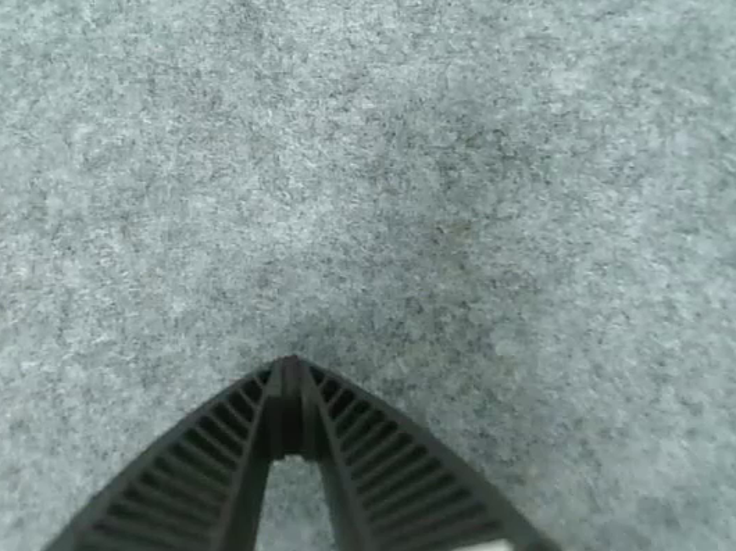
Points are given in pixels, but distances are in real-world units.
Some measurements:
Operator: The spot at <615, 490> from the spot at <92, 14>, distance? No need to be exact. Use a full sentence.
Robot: Measured point to point, the spot at <615, 490> and the spot at <92, 14> are 20 cm apart.
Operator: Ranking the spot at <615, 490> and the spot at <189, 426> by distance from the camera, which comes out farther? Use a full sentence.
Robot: Of the spot at <615, 490> and the spot at <189, 426>, the one with the larger depth is the spot at <615, 490>.
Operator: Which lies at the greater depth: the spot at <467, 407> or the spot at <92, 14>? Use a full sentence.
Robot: In this photo, of the spot at <467, 407> and the spot at <92, 14>, the more distant one is the spot at <92, 14>.
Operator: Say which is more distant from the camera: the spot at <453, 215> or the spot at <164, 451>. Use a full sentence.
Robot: Given the spot at <453, 215> and the spot at <164, 451>, the farther one from the lens is the spot at <453, 215>.
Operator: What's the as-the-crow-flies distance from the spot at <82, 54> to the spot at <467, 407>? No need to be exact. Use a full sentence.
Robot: The real-world distance between the spot at <82, 54> and the spot at <467, 407> is approximately 15 cm.
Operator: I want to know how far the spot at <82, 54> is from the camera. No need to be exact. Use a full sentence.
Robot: The distance from the camera to the spot at <82, 54> is 18 cm.
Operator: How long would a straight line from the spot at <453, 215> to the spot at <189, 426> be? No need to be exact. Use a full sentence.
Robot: A string stretched from the spot at <453, 215> to the spot at <189, 426> would measure 10 cm.
